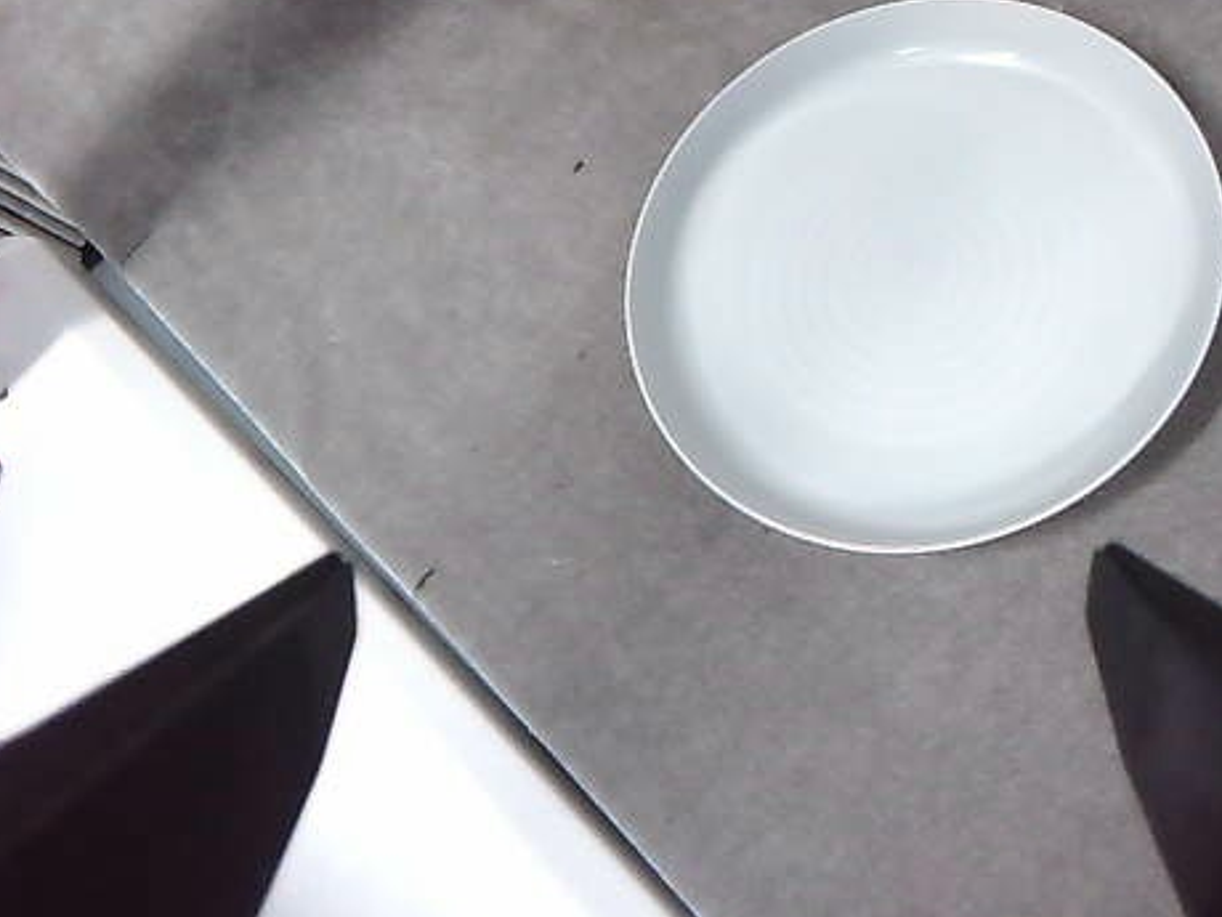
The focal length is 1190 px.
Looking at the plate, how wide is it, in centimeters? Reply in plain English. Edge to edge, the plate spans 18.7 centimetres.
